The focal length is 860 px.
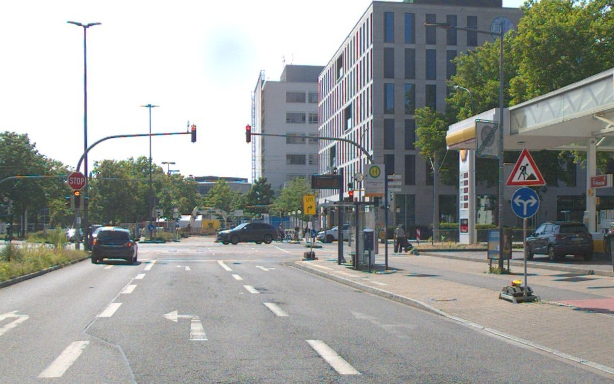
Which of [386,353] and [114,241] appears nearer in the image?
[386,353]

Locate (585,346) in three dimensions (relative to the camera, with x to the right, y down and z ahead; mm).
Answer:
(3773, 2002, 11372)

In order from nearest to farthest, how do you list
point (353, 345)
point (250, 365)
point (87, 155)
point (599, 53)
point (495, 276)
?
point (250, 365) < point (353, 345) < point (495, 276) < point (87, 155) < point (599, 53)

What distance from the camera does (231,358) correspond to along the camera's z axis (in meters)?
10.4

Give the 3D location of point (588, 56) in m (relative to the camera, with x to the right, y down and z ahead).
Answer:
(17.15, -7.89, 51.87)

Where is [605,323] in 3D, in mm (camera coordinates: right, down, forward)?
(4794, 2016, 13446)

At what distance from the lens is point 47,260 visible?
1213 inches

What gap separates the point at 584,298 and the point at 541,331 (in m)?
4.44

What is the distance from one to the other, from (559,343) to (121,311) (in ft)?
27.9

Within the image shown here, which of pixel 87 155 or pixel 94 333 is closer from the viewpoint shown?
pixel 94 333

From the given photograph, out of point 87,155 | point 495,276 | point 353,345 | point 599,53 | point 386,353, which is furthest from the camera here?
point 599,53

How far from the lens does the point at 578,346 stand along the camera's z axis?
11.5 m

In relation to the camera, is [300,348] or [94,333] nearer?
[300,348]

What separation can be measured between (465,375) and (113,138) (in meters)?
38.9

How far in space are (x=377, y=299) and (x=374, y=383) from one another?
448 inches

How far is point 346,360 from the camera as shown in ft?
33.8

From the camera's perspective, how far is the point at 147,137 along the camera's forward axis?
46193mm

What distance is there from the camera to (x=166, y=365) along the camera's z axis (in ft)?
32.5

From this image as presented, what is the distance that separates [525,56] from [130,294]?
39.0 meters

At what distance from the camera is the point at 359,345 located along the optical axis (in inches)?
462

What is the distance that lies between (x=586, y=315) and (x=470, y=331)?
2496 millimetres

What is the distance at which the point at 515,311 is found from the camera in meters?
15.8

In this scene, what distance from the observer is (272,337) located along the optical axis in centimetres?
1254
